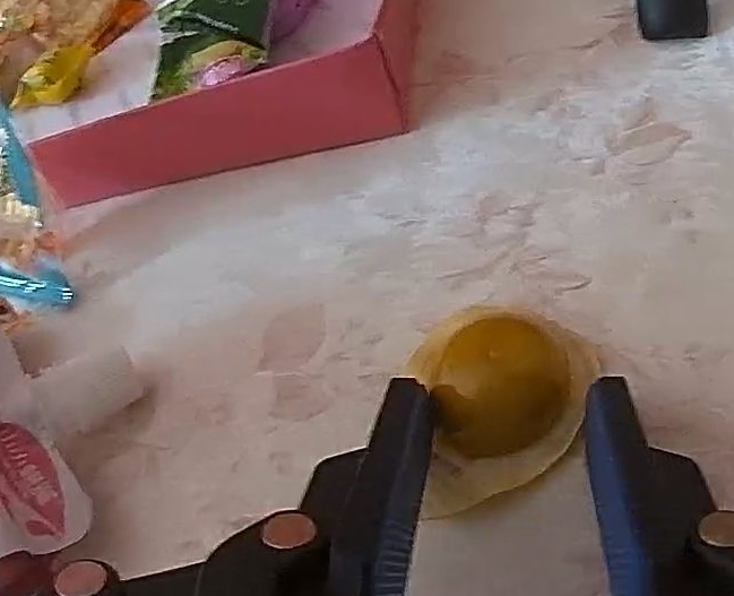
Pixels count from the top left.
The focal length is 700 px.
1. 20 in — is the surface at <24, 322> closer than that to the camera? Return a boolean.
True
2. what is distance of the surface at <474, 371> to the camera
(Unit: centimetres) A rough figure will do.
Approximately 13 cm.
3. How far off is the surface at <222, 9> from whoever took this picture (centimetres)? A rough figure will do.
I'd say 21 cm.
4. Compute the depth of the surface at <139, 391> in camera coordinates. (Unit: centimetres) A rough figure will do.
About 17 cm.
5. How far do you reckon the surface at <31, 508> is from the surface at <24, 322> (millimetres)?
About 81 mm, straight-line.
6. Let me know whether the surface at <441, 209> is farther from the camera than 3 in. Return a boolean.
True
